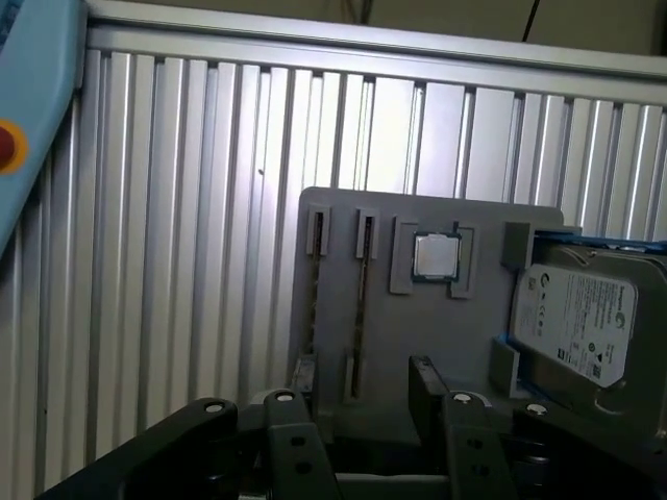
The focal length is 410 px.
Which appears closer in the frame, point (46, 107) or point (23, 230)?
point (46, 107)

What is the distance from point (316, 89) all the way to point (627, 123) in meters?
0.248

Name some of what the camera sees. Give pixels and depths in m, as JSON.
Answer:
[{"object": "processor chip", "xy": [435, 255], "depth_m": 0.307}, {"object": "ram", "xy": [360, 314], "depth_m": 0.319}, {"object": "grey parts fixture", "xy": [417, 333], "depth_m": 0.324}, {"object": "hard drive", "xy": [573, 318], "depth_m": 0.246}, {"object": "slatted metal table", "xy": [189, 208], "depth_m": 0.318}]

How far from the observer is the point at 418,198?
1.036ft

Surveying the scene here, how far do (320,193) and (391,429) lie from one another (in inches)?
7.76

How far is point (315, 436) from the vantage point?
9.1 centimetres

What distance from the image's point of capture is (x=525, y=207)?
1.048 ft

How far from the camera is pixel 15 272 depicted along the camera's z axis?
31.8 centimetres

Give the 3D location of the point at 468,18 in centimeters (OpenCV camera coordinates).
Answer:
(10.6, -18.8, 32.4)

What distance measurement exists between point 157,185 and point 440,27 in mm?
251

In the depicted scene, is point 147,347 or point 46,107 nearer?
point 46,107

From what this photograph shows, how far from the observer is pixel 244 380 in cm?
33.1

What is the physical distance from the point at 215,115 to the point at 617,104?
31.5 cm

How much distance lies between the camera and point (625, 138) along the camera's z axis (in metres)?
0.324

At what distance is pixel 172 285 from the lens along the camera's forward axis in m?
0.323

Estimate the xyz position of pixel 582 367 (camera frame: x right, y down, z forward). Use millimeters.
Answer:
(144, 65, 236)

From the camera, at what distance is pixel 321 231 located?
0.303 metres
